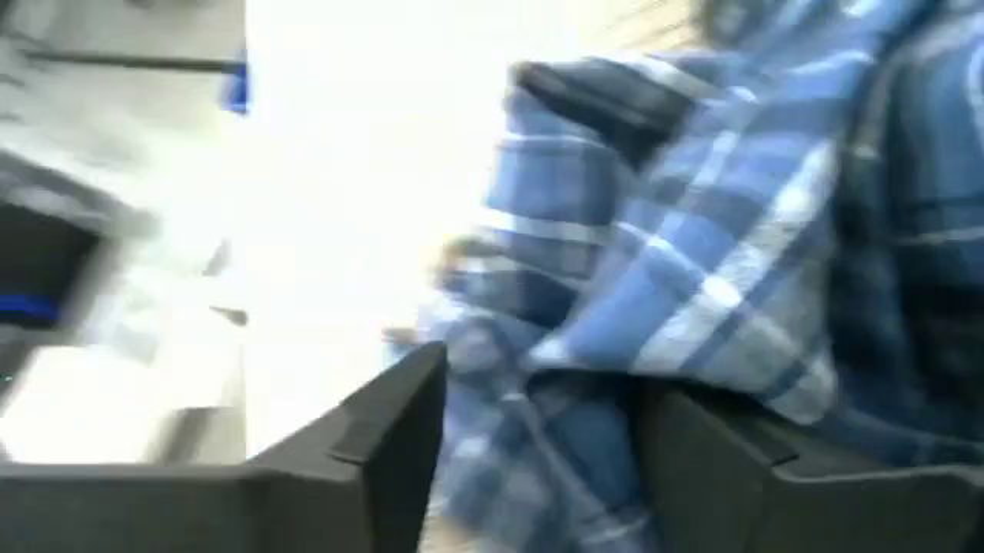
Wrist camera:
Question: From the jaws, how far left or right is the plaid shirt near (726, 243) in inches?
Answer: right: 0.9 inches

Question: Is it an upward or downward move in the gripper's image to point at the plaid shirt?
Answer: up

